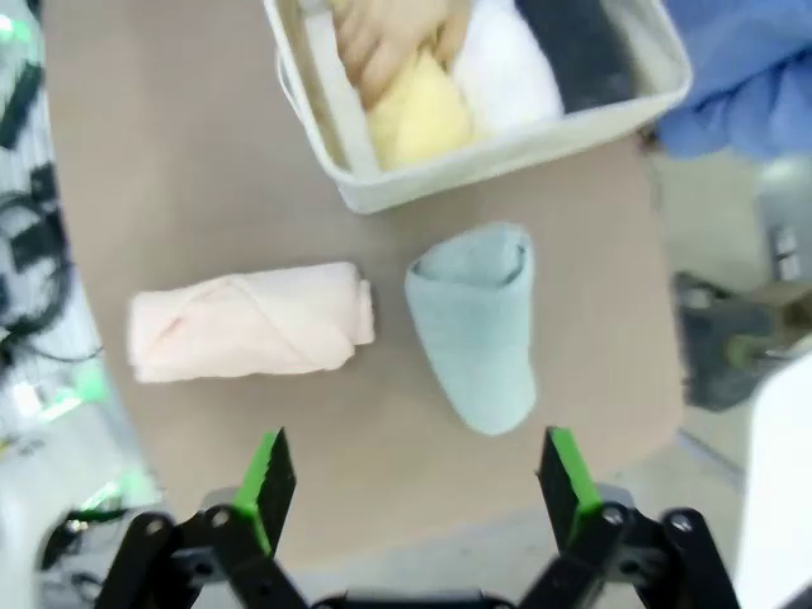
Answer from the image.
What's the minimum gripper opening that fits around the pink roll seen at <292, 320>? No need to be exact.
roughly 80 mm
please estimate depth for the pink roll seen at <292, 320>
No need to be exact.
roughly 346 mm
